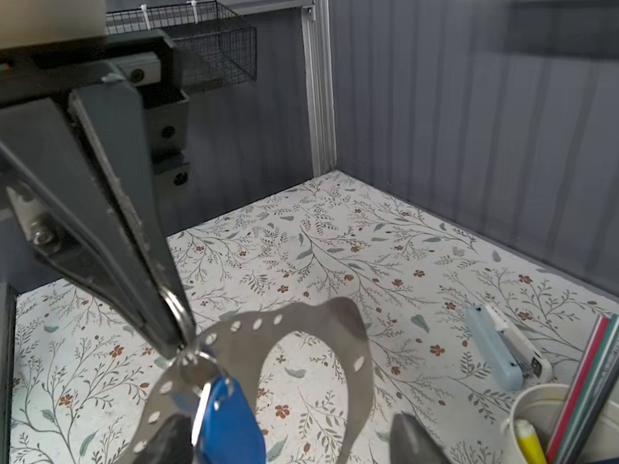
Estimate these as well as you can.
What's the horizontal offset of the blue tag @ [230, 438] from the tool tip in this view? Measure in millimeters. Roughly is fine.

16 to the left

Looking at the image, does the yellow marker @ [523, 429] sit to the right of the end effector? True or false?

true

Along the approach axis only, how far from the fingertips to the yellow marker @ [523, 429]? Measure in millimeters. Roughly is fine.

115

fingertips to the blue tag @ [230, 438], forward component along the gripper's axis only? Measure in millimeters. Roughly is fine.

7

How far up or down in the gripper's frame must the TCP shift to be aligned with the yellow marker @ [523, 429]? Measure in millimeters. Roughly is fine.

161 down

